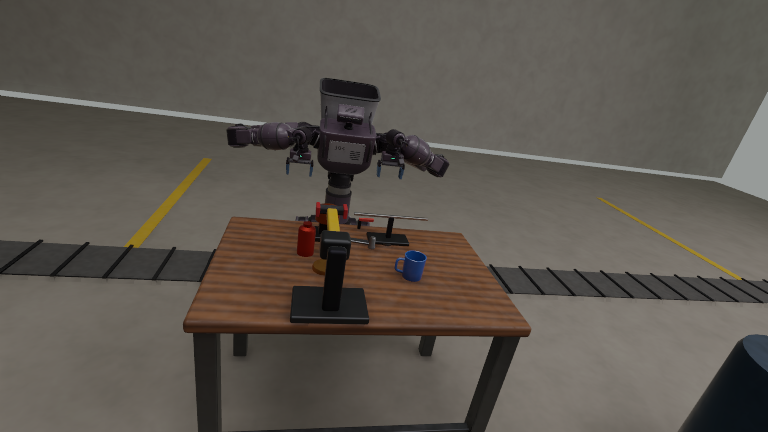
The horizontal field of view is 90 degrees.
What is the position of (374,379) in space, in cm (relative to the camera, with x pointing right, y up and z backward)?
(-5.3, -90.4, -213.8)

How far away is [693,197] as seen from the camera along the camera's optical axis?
7.342 metres

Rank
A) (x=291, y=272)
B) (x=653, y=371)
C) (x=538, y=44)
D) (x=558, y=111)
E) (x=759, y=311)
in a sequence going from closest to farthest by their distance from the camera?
(x=291, y=272) → (x=653, y=371) → (x=759, y=311) → (x=538, y=44) → (x=558, y=111)

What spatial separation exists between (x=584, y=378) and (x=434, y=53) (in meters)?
6.470

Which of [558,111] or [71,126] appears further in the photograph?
[558,111]

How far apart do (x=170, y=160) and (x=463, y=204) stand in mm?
3685

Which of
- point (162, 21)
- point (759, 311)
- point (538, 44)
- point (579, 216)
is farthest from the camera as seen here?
point (538, 44)

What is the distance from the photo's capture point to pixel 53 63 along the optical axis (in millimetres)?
6484

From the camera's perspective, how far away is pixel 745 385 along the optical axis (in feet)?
5.215

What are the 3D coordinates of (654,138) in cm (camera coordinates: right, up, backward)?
(626.1, 179.4, -895.0)

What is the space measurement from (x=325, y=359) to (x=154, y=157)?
3871 mm

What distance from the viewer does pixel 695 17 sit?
25.942 feet

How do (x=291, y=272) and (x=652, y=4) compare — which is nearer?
(x=291, y=272)

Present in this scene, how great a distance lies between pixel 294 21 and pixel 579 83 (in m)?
5.854

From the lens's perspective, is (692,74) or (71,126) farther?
(692,74)

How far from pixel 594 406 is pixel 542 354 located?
1.357 ft

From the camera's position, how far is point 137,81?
6792 millimetres

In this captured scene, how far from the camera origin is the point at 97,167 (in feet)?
13.774

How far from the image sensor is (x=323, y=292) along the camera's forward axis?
1.259m

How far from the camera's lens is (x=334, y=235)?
1285 mm

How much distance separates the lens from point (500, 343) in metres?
1.467

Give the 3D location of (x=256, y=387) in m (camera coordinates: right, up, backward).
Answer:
(-0.650, -0.874, -1.971)

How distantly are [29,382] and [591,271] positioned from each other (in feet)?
13.741
